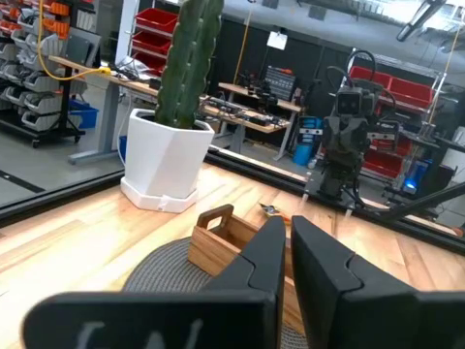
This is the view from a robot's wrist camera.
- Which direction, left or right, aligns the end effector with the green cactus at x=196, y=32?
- left
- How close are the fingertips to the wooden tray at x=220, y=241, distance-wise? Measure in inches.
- 11 inches
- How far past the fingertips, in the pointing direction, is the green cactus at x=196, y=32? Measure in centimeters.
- 39 centimeters
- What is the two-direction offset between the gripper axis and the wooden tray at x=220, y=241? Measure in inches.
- left 2 inches, down 6 inches
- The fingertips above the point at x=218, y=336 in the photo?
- yes
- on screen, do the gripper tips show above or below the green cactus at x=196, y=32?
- below
